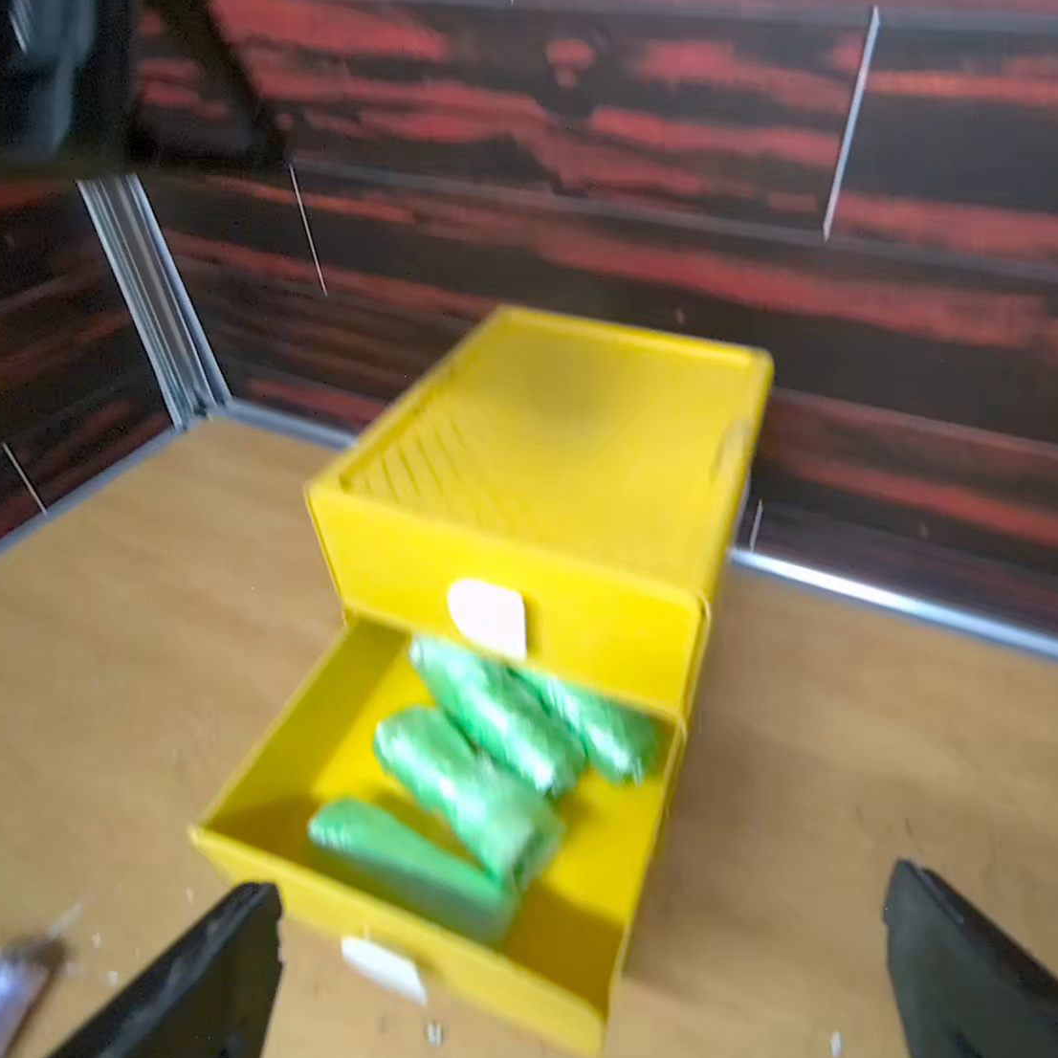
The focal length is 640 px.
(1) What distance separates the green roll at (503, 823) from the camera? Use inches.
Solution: 11.6 inches
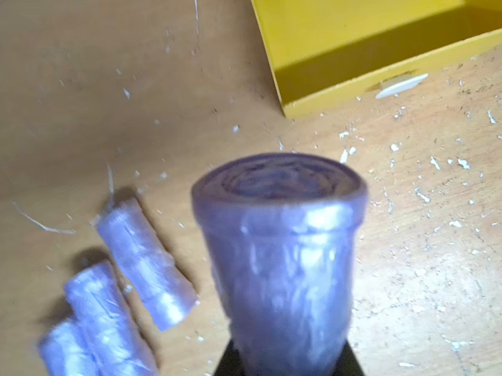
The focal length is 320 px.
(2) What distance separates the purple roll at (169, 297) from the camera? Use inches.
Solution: 10.4 inches
